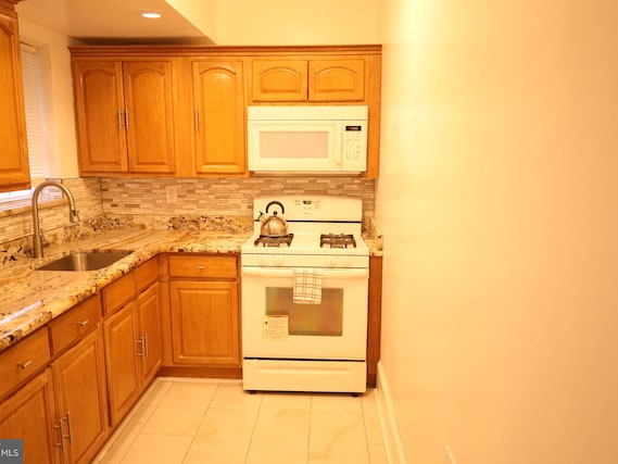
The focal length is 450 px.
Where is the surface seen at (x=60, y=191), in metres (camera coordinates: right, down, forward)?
(-1.59, -0.26, 2.86)

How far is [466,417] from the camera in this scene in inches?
46.5

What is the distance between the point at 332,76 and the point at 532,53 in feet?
7.34

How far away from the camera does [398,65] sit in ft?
7.52

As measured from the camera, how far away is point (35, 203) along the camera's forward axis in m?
2.36

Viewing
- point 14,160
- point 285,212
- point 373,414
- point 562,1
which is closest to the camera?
point 562,1

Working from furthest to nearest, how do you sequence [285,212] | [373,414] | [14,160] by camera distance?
[285,212] > [373,414] > [14,160]

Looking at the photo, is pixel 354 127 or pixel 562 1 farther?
pixel 354 127

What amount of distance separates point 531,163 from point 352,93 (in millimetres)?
2260

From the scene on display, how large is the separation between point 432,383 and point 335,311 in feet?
4.27

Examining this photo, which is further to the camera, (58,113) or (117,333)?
(58,113)

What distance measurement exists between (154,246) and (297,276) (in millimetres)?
913

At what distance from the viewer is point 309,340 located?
2804mm

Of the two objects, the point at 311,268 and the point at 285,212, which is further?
the point at 285,212

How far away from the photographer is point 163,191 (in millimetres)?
3384

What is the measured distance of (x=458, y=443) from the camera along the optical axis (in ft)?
4.08

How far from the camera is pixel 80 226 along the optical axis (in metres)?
3.05

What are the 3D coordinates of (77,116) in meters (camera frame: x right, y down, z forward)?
(-1.57, -0.78, 3.02)

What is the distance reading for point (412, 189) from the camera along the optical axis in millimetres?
1910

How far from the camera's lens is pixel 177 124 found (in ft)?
9.94

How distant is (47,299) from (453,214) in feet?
5.08

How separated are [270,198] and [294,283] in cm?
78

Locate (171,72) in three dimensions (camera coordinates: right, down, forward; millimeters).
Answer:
(-914, -1057, 2972)
